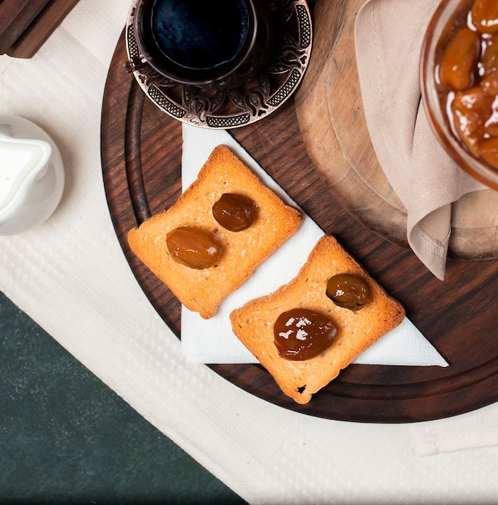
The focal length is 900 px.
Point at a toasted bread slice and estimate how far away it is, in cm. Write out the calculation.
Position in the image: (317, 302)
Opposite edges: (258, 360), (375, 282)
Span in the image = √((375 - 258)² + (360 - 282)²) = 141 px
Real span ≈ 8.6 cm
Depth = focal length × real span / span in the image = 900 × 8.6 / 141 = 54.9 cm
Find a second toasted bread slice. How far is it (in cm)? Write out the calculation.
Position in the image: (230, 242)
Opposite edges: (164, 282), (264, 185)
Span in the image = √((264 - 164)² + (282 - 185)²) = 139 px
Real span ≈ 8.5 cm
Depth = focal length × real span / span in the image = 900 × 8.5 / 139 = 55.0 cm
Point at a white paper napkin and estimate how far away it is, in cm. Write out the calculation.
Position in the image: (271, 279)
Opposite edges: (181, 173), (447, 364)
Span in the image = √((447 - 181)² + (364 - 173)²) = 327 px
Real span ≈ 20.1 cm
Depth = focal length × real span / span in the image = 900 × 20.1 / 327 = 55.3 cm
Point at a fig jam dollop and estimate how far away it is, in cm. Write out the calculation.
Position in the image: (303, 334)
Opposite edges: (274, 338), (337, 329)
Span in the image = √((337 - 274)² + (338 - 329)²) = 64 px
Real span ≈ 3.8 cm
Depth = focal length × real span / span in the image = 900 × 3.8 / 64 = 53.4 cm
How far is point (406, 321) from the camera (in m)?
0.54
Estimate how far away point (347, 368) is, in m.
0.56
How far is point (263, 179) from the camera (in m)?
0.55
